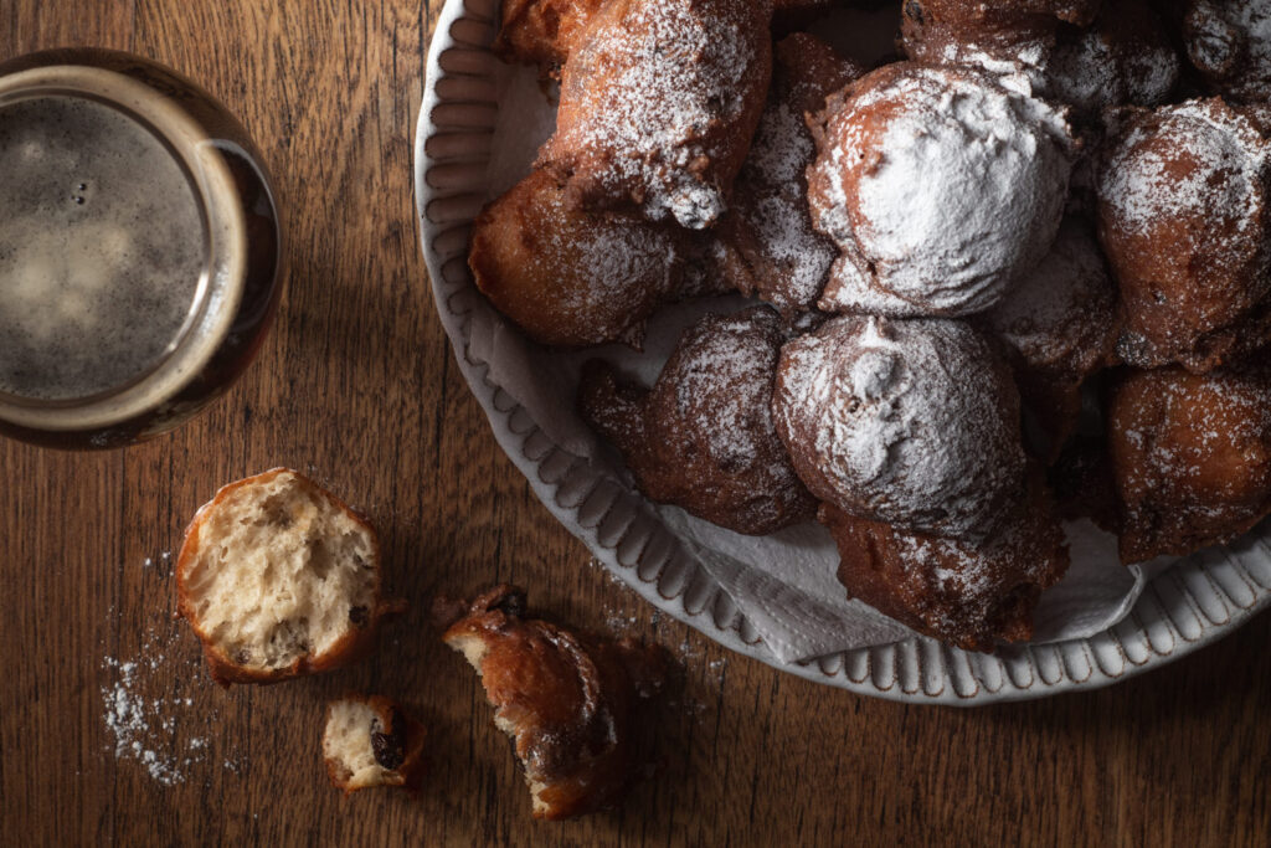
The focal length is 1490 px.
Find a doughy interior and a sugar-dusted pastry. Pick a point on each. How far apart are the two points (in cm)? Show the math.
Doughy interior: pixel (279, 574), depth ≈ 42.1 cm
Sugar-dusted pastry: pixel (780, 186), depth ≈ 37.2 cm
Difference in the image plane ≈ 17.0 cm
Depth difference = 42.1 - 37.2 = 4.9 cm
Straight-line distance = sqrt(difference in the image plane^2 + depth difference^2) = sqrt(17.0^2 + 4.9^2) = 17.7 cm
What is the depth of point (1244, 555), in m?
0.411
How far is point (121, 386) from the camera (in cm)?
36.3
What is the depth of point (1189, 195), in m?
0.345
